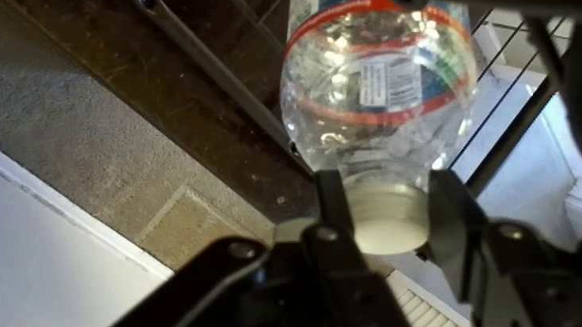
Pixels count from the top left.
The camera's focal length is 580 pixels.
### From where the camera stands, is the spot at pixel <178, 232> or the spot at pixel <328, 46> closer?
spot at pixel <328, 46>

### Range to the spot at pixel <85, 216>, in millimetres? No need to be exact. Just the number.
1223

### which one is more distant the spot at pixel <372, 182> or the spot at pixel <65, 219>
spot at pixel <65, 219>

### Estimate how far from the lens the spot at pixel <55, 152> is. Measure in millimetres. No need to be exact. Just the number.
1162

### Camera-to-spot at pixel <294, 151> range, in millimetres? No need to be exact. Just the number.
491

